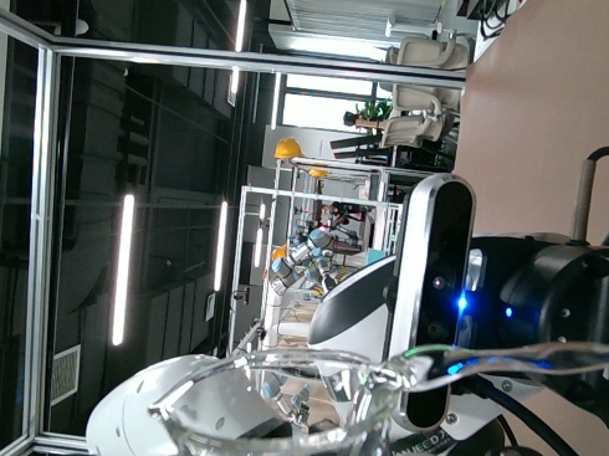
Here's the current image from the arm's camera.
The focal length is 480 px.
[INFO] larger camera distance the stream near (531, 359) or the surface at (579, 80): surface at (579, 80)
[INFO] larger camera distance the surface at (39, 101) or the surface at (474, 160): surface at (39, 101)
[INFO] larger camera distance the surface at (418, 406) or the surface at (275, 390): surface at (418, 406)
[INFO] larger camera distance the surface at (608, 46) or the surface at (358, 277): surface at (608, 46)
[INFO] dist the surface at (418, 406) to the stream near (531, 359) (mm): 60
